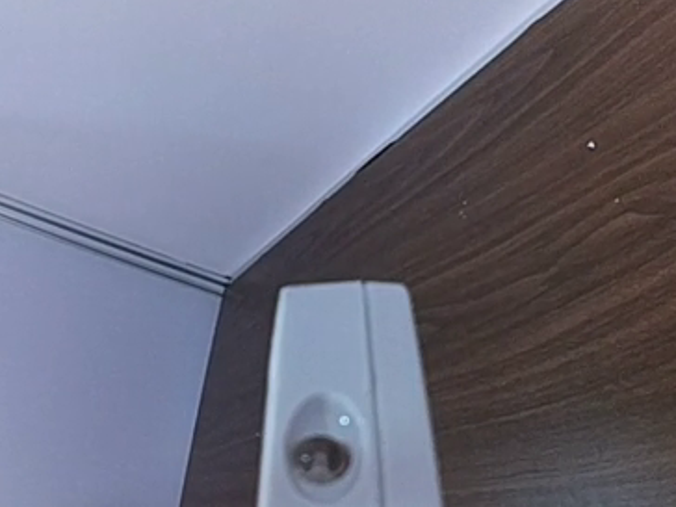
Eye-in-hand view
### Could you estimate how far pixel [448, 158] is from the camera?
About 22.2 inches

### what is distance of pixel [272, 231] to the camera
About 37.4 inches

### What's the camera depth reading for pixel [155, 281]?
About 42.4 inches

### Give me the direct distance from pixel [101, 383] to pixel [255, 344].
About 12.1 inches

